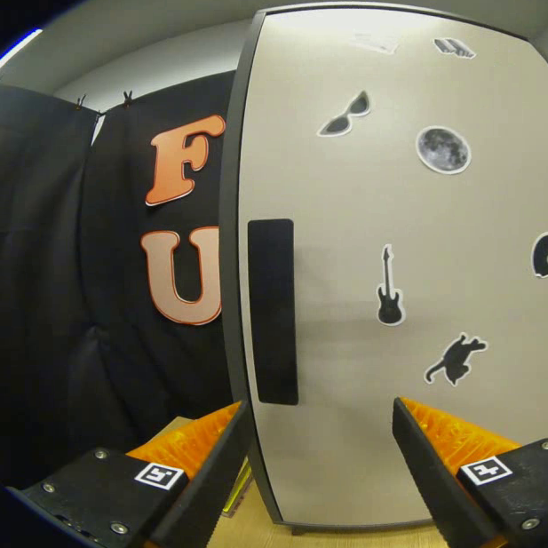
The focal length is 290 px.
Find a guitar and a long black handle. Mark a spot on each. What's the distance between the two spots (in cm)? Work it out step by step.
Guitar: at (386, 295), depth ≈ 19.7 cm
Long black handle: at (272, 311), depth ≈ 17.2 cm
Offset in the image plane ≈ 7.6 cm
Depth offset = 19.7 - 17.2 = 2.5 cm
Straight-line distance = √(offset in the image plane² + depth offset²) = √(7.6² + 2.5²) = 8.0 cm
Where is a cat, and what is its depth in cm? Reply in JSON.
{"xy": [456, 359], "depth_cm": 19.7}
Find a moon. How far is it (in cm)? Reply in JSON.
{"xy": [443, 148], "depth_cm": 17.7}
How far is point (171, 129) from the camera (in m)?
0.677
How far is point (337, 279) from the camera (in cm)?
19.9
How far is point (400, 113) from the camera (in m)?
0.177
